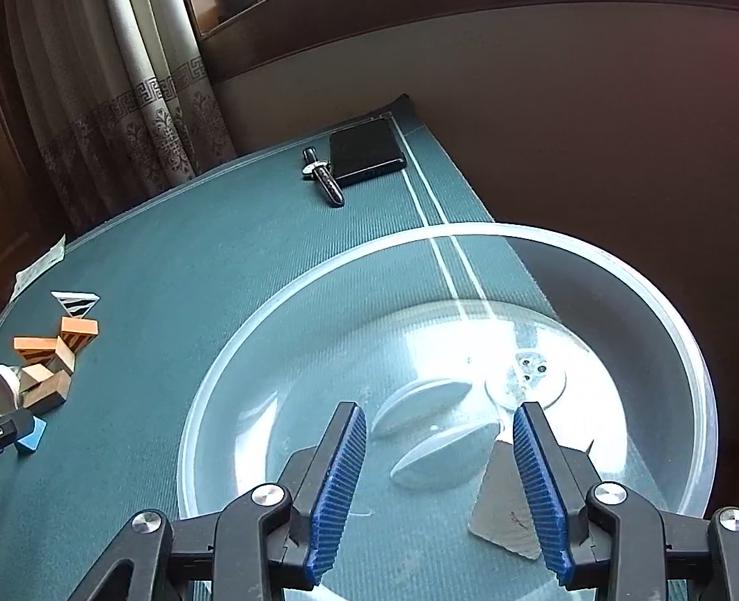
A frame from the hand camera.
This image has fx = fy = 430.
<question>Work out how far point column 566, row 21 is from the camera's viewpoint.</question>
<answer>Around 14.5 in</answer>
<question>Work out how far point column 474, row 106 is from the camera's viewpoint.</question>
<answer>Around 20.3 in</answer>
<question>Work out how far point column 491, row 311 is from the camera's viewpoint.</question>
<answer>Around 9.0 in</answer>
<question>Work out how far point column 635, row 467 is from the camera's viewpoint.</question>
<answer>Around 5.4 in</answer>
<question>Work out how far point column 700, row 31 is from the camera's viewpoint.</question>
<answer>Around 11.0 in</answer>
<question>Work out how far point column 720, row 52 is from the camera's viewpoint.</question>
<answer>Around 10.9 in</answer>
